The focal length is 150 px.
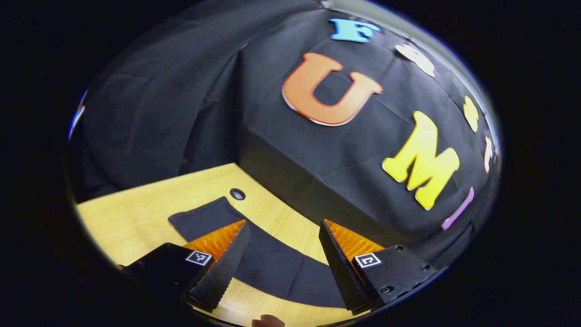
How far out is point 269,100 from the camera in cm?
44.4

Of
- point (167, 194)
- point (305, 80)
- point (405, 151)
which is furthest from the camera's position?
point (305, 80)

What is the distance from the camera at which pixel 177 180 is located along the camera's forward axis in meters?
0.299

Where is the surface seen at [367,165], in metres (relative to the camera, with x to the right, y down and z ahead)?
(0.237, -0.002, 0.395)

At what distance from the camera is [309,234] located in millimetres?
421

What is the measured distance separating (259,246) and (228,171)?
32.3 centimetres

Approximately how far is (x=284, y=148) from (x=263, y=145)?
77 mm

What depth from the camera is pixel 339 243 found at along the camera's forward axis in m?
0.094

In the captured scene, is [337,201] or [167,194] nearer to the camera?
[167,194]

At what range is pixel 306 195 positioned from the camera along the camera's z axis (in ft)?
1.535

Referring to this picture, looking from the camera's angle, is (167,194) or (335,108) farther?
(335,108)

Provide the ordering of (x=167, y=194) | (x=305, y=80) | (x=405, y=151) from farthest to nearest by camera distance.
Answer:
(x=305, y=80)
(x=405, y=151)
(x=167, y=194)

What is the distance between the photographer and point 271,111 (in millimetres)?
448

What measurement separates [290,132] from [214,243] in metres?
0.405

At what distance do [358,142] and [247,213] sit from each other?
39.4cm

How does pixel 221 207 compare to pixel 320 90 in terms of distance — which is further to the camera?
pixel 320 90

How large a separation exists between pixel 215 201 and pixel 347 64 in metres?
0.653

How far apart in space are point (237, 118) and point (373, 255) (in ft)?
1.797

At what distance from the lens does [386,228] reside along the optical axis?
1.336ft

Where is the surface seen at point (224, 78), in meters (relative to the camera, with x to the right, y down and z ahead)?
(-0.258, -0.395, 0.437)

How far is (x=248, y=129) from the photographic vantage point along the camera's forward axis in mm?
471

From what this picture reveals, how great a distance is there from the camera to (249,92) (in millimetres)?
446

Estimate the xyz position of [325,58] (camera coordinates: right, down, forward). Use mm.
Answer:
(134, -450, 383)
